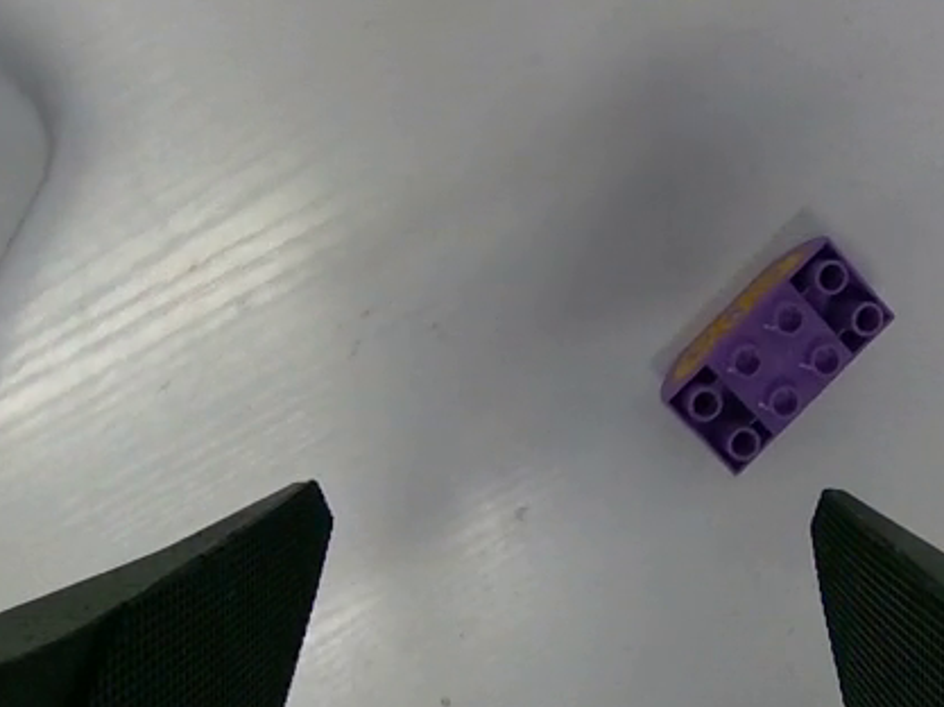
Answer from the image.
Q: The purple brick seen at (797, 325) would linger in the frame longest under a pan in which direction, right or left?
A: Right
Q: Measuring x from the photo's centre, increasing to the left, is the purple brick seen at (797, 325)'s horizontal error positive or negative?
A: Negative
